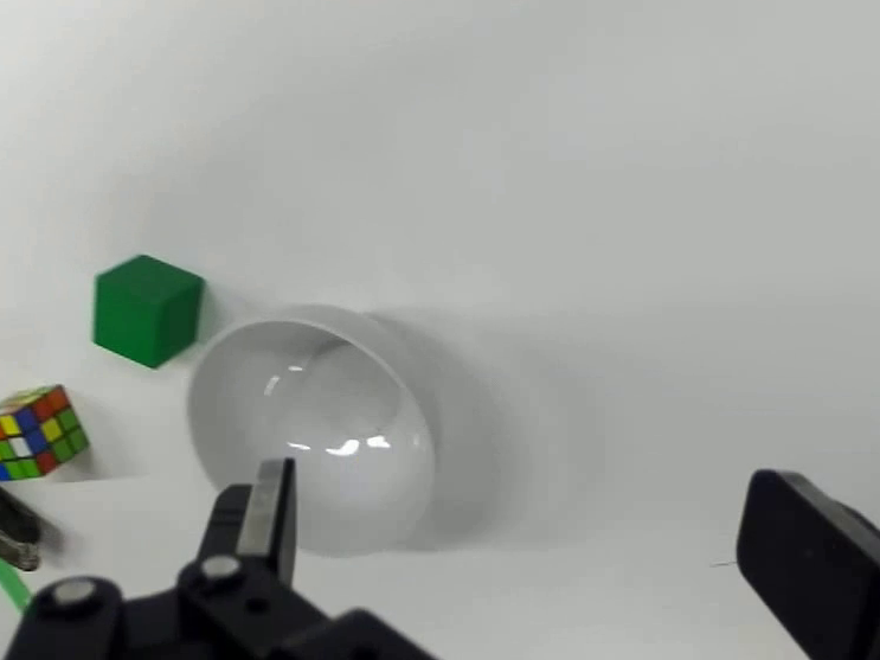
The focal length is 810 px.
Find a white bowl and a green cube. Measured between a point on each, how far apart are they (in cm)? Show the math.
White bowl: at (300, 392), depth ~ 54.7 cm
Green cube: at (147, 301), depth ~ 49.6 cm
Offset across the image ~ 10.7 cm
Depth offset = 54.7 - 49.6 = 5.1 cm
Total distance = sqrt(offset across the image**2 + depth offset**2) = sqrt(10.7**2 + 5.1**2) = 11.9 cm
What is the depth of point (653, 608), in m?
0.520
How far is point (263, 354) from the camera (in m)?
0.530
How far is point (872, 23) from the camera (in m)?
0.345
